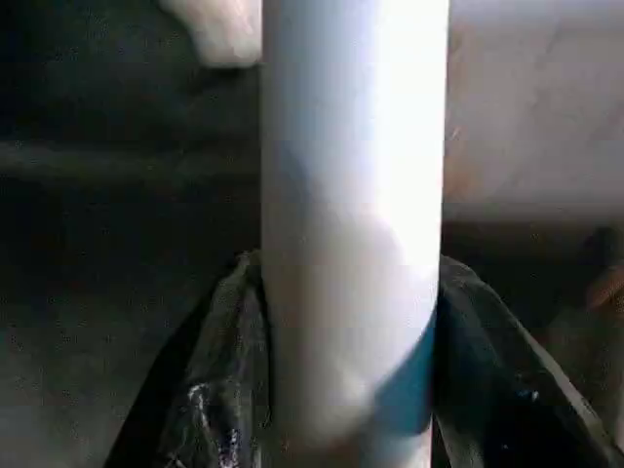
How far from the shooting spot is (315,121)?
0.245ft

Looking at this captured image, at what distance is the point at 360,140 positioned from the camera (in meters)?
0.075

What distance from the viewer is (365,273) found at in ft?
0.257

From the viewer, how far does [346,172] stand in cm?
7.5

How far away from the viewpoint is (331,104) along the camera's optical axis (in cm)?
7.4

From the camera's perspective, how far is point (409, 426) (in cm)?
8.4

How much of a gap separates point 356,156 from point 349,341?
0.038 metres

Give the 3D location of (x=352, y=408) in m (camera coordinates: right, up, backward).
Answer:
(0.008, -0.036, -0.082)

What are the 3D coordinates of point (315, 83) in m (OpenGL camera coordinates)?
(0.000, 0.030, -0.074)

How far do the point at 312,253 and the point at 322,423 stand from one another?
1.46 inches

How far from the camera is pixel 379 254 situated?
7.8 centimetres

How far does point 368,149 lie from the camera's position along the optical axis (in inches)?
2.95

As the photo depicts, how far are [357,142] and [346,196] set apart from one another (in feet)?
0.035

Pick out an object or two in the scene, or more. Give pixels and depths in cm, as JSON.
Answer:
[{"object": "leg", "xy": [351, 234], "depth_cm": 7.7}]
